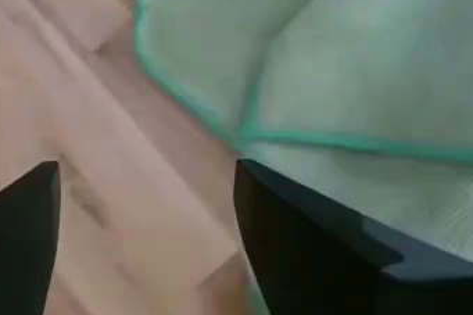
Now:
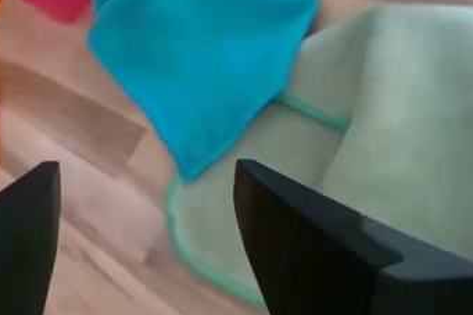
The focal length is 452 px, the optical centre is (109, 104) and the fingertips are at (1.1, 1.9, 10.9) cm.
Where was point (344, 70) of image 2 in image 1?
out of view
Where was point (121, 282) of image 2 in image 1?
[67, 62]
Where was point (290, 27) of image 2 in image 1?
out of view
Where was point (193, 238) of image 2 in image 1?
[152, 41]
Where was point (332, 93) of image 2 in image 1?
out of view
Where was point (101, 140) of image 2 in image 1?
out of view
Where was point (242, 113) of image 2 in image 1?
out of view
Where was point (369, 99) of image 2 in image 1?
out of view
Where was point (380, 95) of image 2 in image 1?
out of view
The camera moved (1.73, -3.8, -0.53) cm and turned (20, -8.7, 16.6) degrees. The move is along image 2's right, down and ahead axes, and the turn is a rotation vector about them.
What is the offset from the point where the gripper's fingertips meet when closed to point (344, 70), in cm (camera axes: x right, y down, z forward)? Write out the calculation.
Match in image 1: out of view, so can't triangulate
Depth by eye ≈ 25.7 cm
Right of the camera ≈ 13.5 cm
Down from the camera ≈ -2.0 cm
From the fingertips = (right, down, depth) - fingertips = (13.5, -2.0, 25.7) - (1.1, 1.9, 10.9) = (12.4, -3.9, 14.8) cm
Between the fingers? no
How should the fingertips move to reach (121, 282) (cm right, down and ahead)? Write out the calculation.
Match in image 1: (67, 62)
Lens distortion: small
Corrected for the turn = (67, 62) rotated by (-20, 8.7, -16.6) degrees = (148, 225)
Parallax in y = 225 - 282 = -57 px
Pixels from centre = 225 - 104 = 121 px
Depth = (focal length * move down - pixels from centre * move ahead) / parallax = (452 * (-3.8) - 121 * (-0.53)) / (-57) = (-1717.6 - (-64.13)) / (-57) = -1653.47 / (-57) = 29.0 cm
Right of the camera = (x - centre x) * depth / focal length = (121 - 109) * 29.0 / 452 = 0.8 cm
Down from the camera = (y - centre y) * depth / focal length = (282 - 104) * 29.0 / 452 = 11.4 cm
From the fingertips = (right, down, depth) - fingertips = (0.8, 11.4, 29.0) - (1.1, 1.9, 10.9) = (-0.3, 9.5, 18.1) cm
Between the fingers? no
